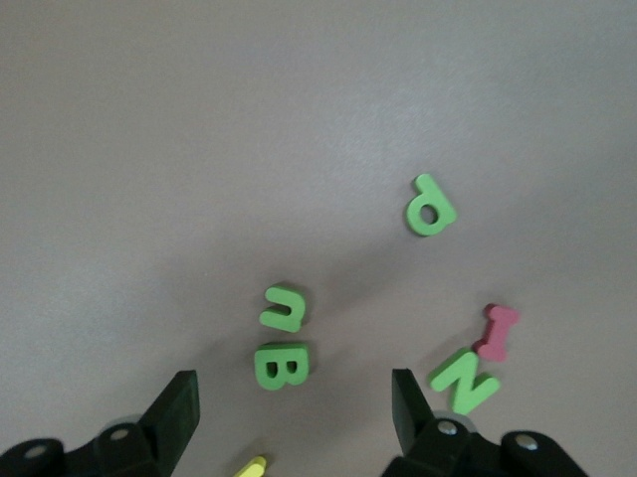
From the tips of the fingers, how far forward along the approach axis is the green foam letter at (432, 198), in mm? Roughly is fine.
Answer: 60 mm
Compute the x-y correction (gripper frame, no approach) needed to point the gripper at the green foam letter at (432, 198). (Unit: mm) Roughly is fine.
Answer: right: 74 mm / up: 77 mm
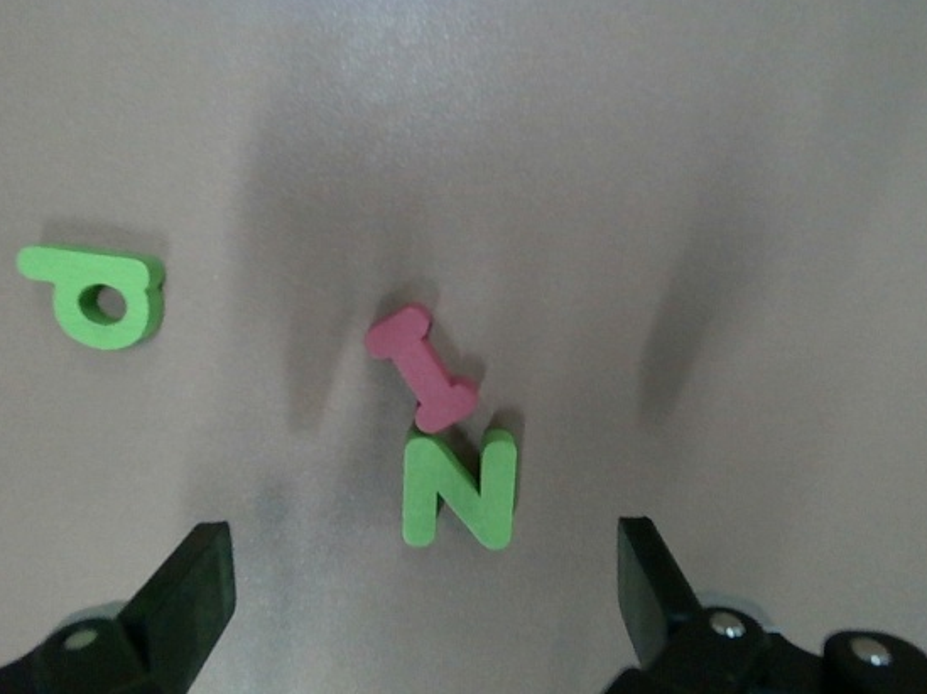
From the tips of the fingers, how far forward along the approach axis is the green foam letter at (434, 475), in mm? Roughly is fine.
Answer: 8 mm
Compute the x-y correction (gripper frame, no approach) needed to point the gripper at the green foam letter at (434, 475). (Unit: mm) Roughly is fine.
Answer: right: 2 mm / up: 11 mm
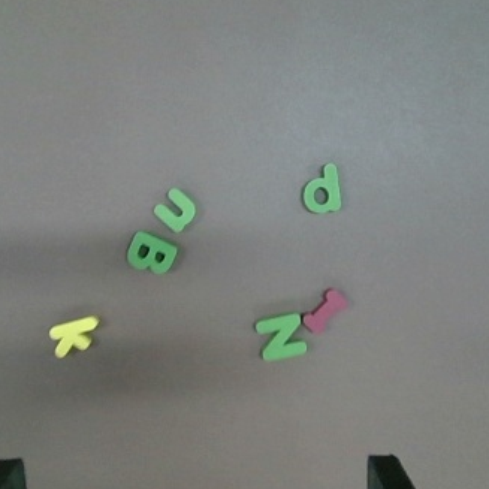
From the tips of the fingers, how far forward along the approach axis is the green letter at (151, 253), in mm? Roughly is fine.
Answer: 240 mm
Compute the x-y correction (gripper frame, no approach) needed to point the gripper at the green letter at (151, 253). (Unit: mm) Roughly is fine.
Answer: left: 45 mm / up: 33 mm
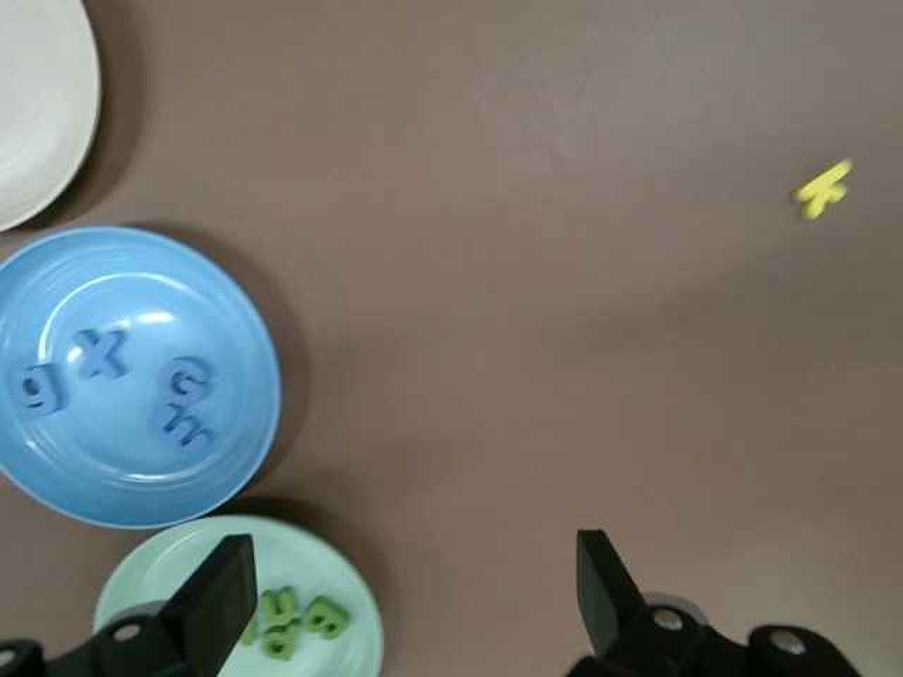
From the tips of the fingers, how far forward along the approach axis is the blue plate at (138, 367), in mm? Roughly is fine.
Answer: 202 mm
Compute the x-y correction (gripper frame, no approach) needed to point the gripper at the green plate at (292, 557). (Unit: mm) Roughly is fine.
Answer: left: 104 mm / down: 123 mm
